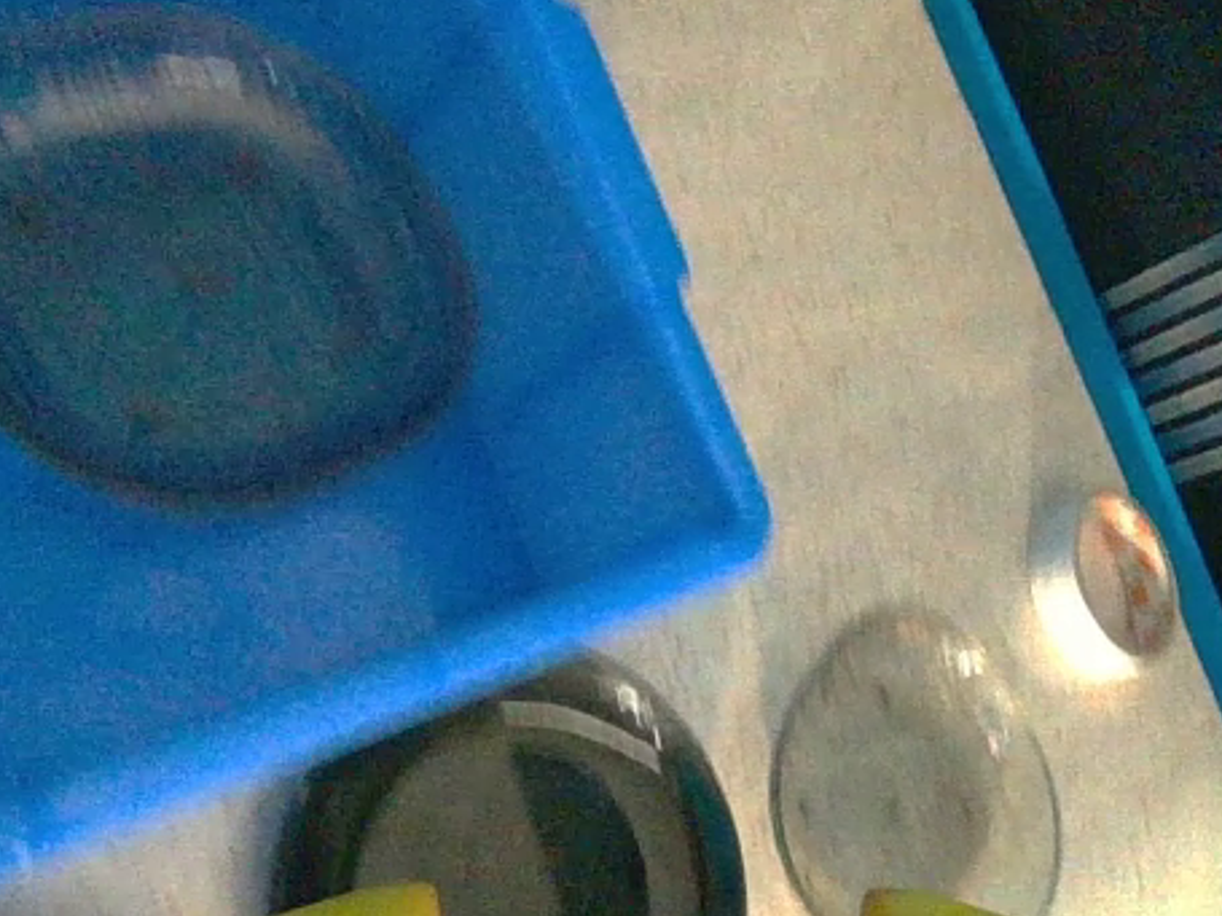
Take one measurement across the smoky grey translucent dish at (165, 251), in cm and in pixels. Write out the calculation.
True size ~ 14.1 cm
Opposite edges: (21, 26), (332, 480)
Size in pixels = sqrt((332 - 21)**2 + (480 - 26)**2) = 550 px
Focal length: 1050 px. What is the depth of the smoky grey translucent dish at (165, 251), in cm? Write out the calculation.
Distance from the camera = focal length * true size / size in pixels = 1050 * 14.1 / 550 = 26.9 cm
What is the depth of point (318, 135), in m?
0.315
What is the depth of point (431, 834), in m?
0.297
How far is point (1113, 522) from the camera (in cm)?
52.1
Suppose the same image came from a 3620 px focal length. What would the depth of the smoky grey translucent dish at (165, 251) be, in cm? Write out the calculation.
Distance from the camera = focal length * true size / size in pixels = 3620 * 14.1 / 550 = 92.8 cm
